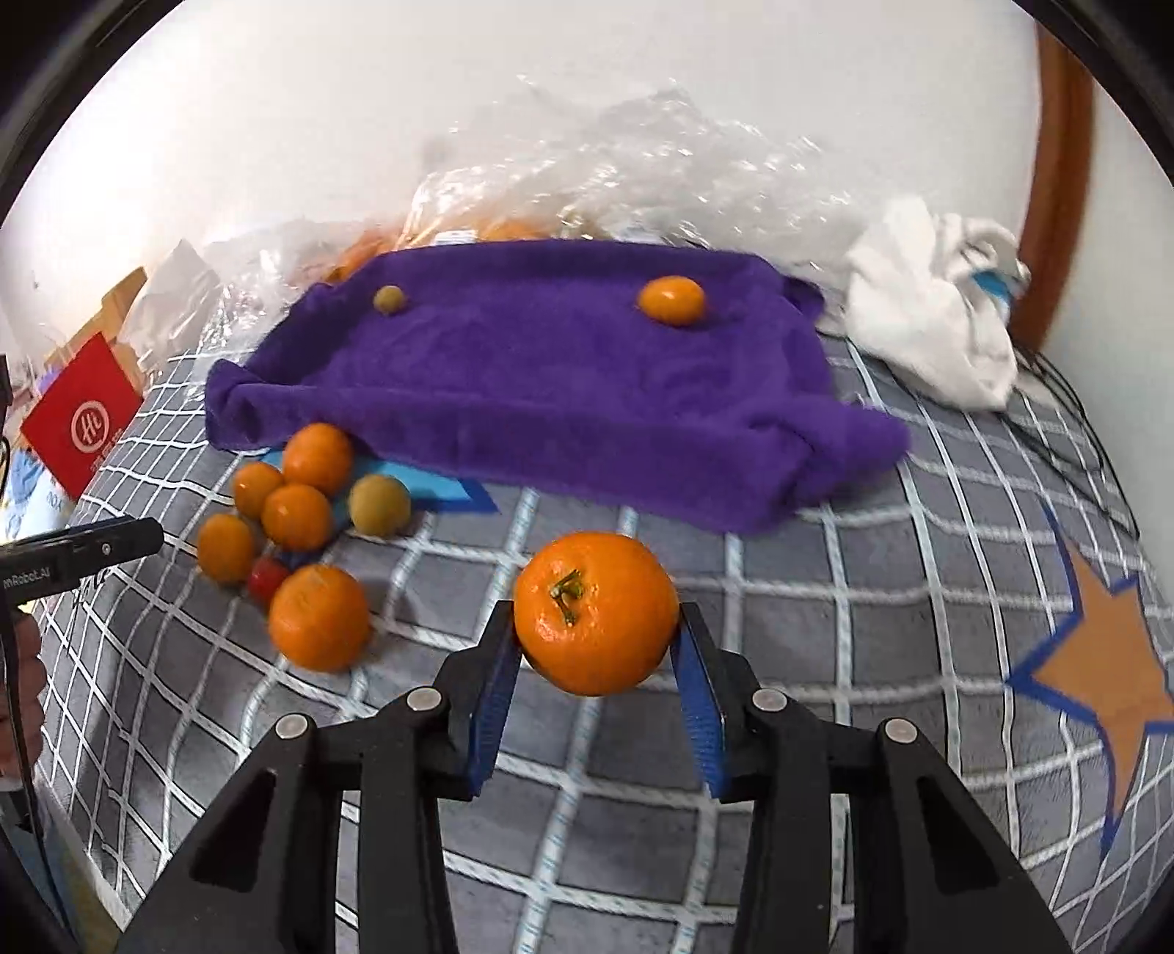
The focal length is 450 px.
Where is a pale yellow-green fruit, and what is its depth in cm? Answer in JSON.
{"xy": [381, 501], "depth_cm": 17.3}
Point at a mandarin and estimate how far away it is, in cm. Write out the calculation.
Position in the image: (596, 607)
Endpoints: (513, 613), (678, 613)
Span in pixels = 678 − 513 = 165 px
Actual span ≈ 3.9 cm
Distance from the camera = focal length × actual span ÷ span in pixels = 450 × 3.9 ÷ 165 = 10.6 cm
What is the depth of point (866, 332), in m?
0.232
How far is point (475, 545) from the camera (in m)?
0.178
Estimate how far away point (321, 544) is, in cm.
17.6
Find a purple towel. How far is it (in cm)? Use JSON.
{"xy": [523, 365], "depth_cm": 25.0}
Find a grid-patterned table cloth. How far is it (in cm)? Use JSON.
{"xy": [902, 597], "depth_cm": 14.2}
